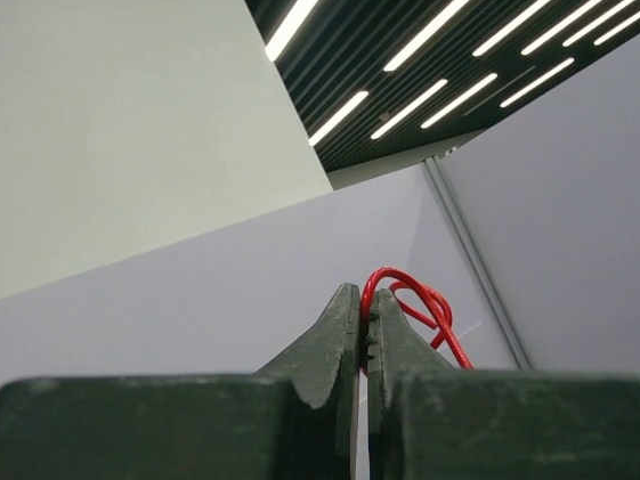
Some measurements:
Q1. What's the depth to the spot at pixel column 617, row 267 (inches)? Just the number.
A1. 31.3

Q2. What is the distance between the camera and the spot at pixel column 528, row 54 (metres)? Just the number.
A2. 4.317

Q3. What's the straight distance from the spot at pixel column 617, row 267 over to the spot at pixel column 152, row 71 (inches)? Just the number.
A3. 35.3

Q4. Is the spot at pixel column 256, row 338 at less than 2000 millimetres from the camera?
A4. yes

